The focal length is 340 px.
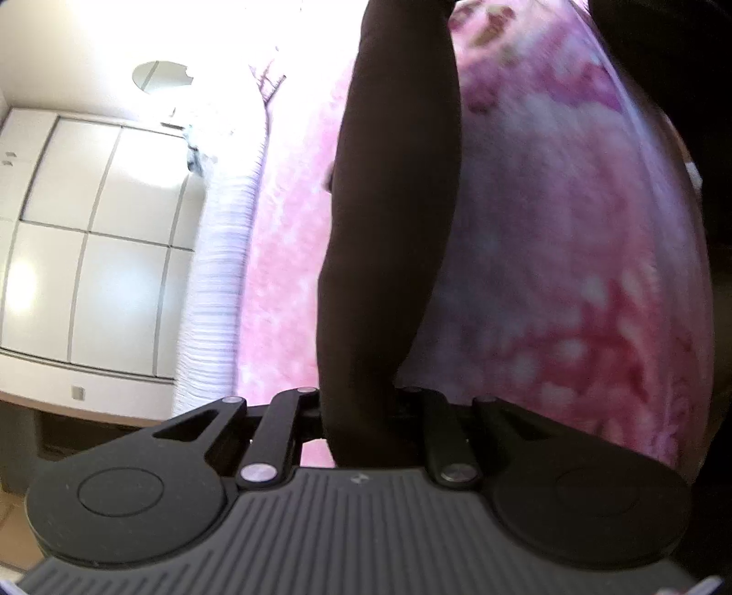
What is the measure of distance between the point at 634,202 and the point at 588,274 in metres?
0.047

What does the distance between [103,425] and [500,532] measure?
2454 millimetres

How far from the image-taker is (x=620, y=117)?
126mm

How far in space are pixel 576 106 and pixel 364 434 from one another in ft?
0.689

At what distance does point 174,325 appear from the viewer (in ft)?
6.694

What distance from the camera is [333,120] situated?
49.0 centimetres

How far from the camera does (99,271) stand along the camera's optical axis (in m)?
1.788

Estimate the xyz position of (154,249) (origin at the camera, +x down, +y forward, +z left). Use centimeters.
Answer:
(-34.8, 203.7, 144.3)

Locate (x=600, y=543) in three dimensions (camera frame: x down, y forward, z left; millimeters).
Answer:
(40, 34, -39)

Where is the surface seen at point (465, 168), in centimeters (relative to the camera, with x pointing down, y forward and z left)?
(-9.7, 23.3, -7.7)

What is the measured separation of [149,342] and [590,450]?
238.6 centimetres

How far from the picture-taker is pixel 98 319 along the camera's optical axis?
1.746 meters

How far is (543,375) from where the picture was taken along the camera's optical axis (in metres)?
0.163

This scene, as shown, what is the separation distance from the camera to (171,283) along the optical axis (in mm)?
2074

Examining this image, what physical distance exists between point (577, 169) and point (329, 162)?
1.263ft

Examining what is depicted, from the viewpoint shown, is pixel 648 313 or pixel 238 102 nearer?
pixel 648 313

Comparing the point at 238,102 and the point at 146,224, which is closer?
the point at 238,102

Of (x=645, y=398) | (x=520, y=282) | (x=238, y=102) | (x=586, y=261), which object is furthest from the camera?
(x=238, y=102)

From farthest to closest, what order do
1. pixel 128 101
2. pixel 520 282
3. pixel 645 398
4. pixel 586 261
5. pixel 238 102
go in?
pixel 128 101 > pixel 238 102 > pixel 520 282 > pixel 586 261 > pixel 645 398

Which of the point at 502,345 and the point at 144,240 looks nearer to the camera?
the point at 502,345

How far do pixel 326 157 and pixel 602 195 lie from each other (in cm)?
42.3

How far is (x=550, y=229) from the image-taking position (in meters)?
0.169

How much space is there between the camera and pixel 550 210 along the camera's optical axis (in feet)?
0.558
